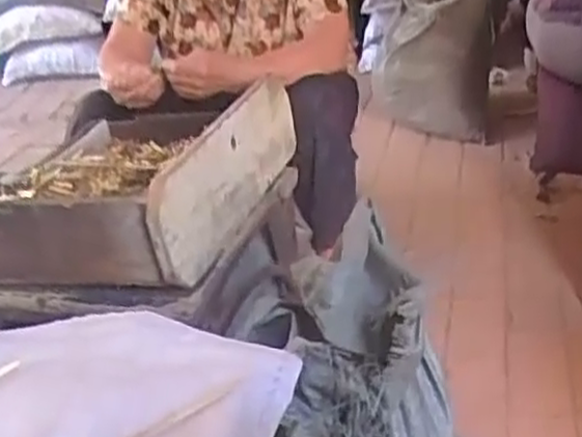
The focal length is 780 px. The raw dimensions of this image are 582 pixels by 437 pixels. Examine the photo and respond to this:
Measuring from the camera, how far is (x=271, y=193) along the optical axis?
1.27 meters

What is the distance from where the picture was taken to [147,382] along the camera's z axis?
2.009 feet

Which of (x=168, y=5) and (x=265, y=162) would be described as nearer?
(x=265, y=162)

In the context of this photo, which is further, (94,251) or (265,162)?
(265,162)

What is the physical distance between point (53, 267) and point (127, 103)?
442 mm

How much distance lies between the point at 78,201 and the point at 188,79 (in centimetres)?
43.7

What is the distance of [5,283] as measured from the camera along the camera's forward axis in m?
1.07

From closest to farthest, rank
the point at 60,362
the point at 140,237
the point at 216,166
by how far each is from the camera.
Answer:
the point at 60,362 < the point at 140,237 < the point at 216,166

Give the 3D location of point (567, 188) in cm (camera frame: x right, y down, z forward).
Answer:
(69.4, -7.7, 191.2)

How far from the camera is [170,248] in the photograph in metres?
0.96

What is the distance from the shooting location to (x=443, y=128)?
290.4 centimetres

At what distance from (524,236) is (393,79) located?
2.626 feet

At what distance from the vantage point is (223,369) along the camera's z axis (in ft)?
1.96

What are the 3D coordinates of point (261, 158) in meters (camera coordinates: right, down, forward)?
(-0.042, -0.090, 1.226)

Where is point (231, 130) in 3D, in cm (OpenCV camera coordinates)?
(-7.9, -12.0, 112.2)

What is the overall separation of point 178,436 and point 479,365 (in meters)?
1.13

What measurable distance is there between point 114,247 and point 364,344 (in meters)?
0.34

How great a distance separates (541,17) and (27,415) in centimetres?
154.9

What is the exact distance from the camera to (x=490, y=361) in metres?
1.55

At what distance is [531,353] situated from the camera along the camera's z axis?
1.38m

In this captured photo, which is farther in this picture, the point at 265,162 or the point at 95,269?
the point at 265,162

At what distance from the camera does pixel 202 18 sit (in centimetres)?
153.2

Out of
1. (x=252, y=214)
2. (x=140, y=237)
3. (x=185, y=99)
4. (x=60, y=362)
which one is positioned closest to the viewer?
(x=60, y=362)
